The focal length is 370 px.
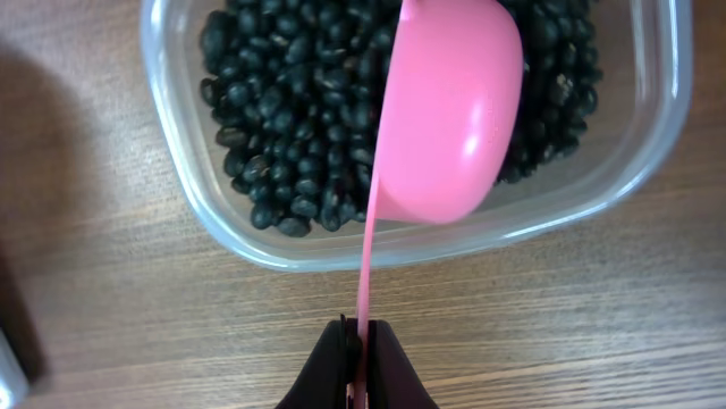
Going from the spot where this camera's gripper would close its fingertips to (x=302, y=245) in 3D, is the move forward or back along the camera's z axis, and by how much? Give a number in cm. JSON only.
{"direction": "forward", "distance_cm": 3.5}

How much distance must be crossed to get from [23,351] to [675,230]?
378 mm

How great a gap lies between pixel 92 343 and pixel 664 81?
0.984 feet

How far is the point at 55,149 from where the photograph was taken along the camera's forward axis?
20.0 centimetres

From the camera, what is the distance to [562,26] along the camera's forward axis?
0.419 ft

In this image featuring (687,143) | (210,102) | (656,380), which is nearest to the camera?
(210,102)

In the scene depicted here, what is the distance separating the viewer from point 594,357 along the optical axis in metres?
0.200

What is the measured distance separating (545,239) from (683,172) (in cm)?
7.3

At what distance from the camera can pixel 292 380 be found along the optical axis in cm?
21.5

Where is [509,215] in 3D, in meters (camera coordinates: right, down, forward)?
(0.048, 0.004, 0.117)

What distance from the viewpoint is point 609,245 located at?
0.189 m

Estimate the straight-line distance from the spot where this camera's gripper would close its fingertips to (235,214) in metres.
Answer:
0.063

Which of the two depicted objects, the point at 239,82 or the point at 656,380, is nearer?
the point at 239,82

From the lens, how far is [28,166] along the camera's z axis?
0.203 m

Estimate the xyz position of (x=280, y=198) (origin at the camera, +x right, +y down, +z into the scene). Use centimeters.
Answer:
(-2.8, -0.2, 13.2)

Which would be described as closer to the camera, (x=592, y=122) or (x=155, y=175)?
(x=592, y=122)

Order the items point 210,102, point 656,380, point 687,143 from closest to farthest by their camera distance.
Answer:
point 210,102, point 687,143, point 656,380

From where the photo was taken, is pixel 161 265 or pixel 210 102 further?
pixel 161 265

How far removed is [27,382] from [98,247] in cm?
10.5

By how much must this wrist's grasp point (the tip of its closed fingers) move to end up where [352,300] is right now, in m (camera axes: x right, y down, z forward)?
(-0.004, 0.019, 0.109)

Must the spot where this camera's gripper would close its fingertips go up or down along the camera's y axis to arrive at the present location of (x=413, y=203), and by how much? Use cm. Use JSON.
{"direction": "up", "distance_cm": 3.5}

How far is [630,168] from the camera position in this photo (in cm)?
11.1

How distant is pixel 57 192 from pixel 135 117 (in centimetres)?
6.5

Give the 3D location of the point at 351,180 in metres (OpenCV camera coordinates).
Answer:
(-0.003, -0.008, 0.132)

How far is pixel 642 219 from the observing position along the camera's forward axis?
185mm

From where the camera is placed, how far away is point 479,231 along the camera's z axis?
11.8cm

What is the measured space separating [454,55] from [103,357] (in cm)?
25.6
